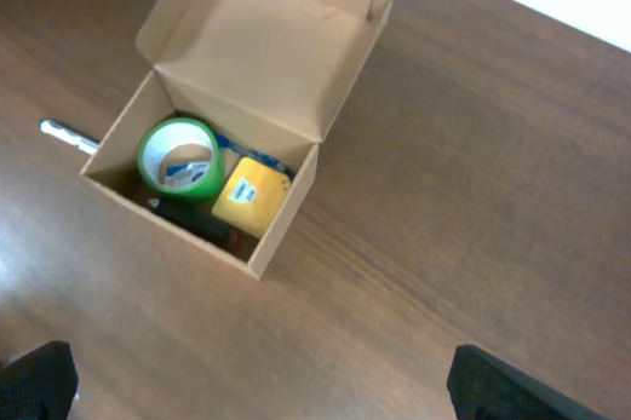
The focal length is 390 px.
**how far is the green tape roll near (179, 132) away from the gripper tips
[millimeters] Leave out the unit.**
394

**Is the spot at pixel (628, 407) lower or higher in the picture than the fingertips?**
lower

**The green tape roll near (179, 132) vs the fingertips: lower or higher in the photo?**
higher

